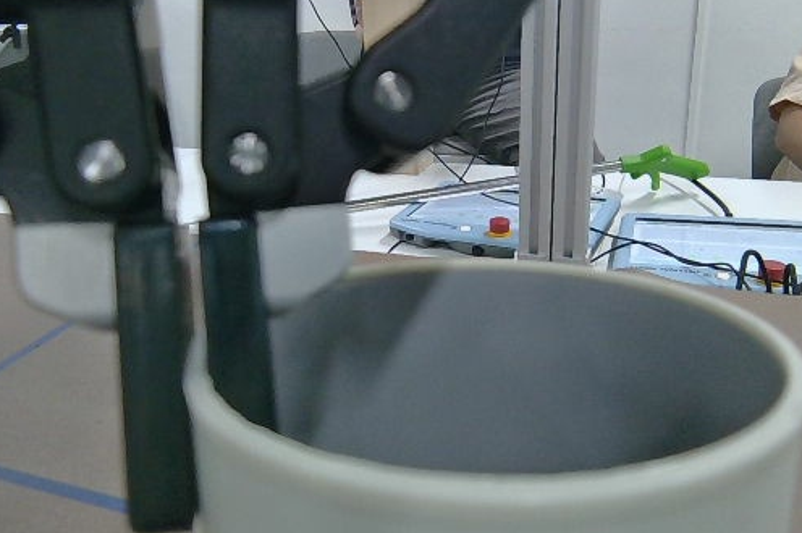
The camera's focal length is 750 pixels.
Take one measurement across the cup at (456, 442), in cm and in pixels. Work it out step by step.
Real size ≈ 7.5 cm
Edges: (194, 442), (799, 442)
Apparent size = 799 - 194 = 605 px
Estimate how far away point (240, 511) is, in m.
0.09
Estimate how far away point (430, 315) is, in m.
0.15
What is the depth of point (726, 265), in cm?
88.5
